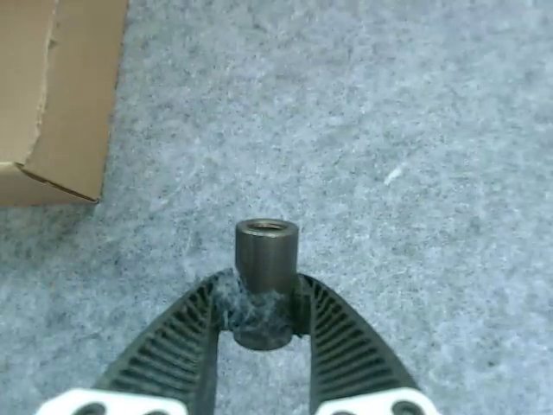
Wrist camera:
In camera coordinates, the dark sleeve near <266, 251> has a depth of 0.105 m.
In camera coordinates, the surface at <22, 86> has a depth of 0.162 m.
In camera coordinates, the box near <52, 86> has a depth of 0.166 m.
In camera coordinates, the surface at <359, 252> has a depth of 0.171 m.
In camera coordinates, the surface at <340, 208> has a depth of 0.178 m.
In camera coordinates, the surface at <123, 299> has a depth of 0.185 m.
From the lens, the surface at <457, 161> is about 0.174 m away.
